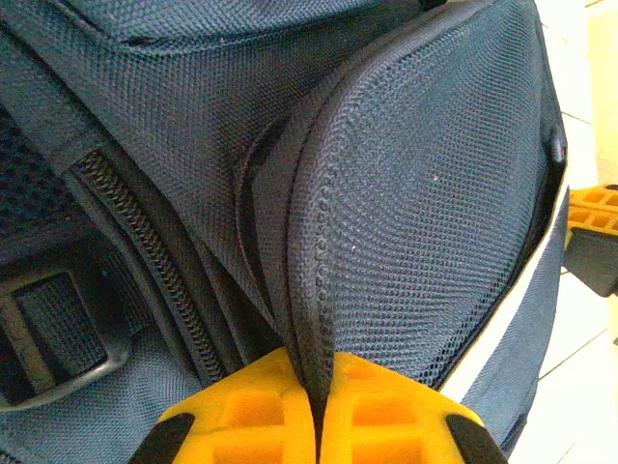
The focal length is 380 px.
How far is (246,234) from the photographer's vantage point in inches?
3.48

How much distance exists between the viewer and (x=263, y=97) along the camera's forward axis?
9.5cm

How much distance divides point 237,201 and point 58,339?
5.8 cm

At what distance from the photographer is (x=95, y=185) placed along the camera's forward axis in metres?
0.084

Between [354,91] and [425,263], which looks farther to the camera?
[425,263]

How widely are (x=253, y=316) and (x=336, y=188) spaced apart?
41mm

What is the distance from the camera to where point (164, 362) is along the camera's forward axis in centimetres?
11.2

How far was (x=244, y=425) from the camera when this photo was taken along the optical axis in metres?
0.066

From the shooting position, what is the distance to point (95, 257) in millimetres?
102

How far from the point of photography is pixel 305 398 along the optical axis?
0.225 ft

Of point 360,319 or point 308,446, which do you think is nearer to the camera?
point 308,446

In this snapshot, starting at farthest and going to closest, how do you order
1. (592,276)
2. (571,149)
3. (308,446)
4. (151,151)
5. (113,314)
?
(571,149) → (592,276) → (113,314) → (151,151) → (308,446)

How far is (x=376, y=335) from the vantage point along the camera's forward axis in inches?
3.85

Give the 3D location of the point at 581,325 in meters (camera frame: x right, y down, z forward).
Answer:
(0.352, 0.117, 0.485)

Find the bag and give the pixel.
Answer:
(415,193)

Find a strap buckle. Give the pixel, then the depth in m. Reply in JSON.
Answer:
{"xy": [48, 320], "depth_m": 0.094}

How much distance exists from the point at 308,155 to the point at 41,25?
0.183 feet

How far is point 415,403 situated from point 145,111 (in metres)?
0.078

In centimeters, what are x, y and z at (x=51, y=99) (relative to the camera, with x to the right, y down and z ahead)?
(-5.3, -2.8, 7.9)
